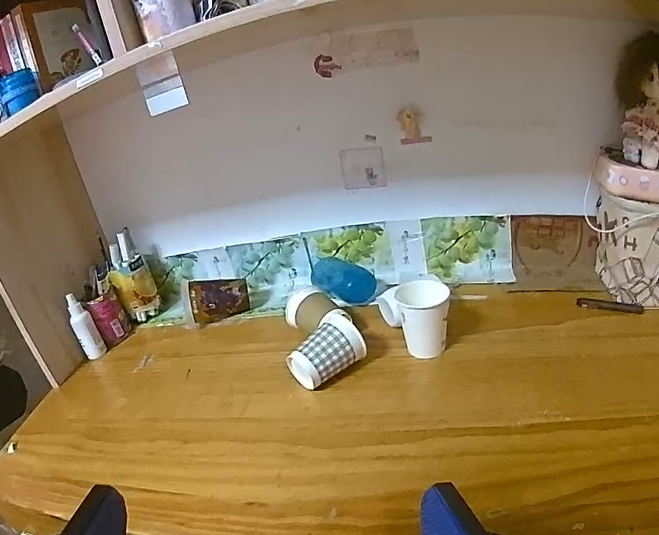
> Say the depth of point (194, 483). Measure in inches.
Maybe 18 inches.
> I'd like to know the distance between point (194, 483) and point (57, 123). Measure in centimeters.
I'd say 75 centimeters.
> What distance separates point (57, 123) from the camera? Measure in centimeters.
78 centimeters, roughly.
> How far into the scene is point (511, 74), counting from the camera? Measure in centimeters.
That's 64 centimeters.
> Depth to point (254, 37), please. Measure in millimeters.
Its depth is about 681 millimeters.
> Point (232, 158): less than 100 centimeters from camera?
yes
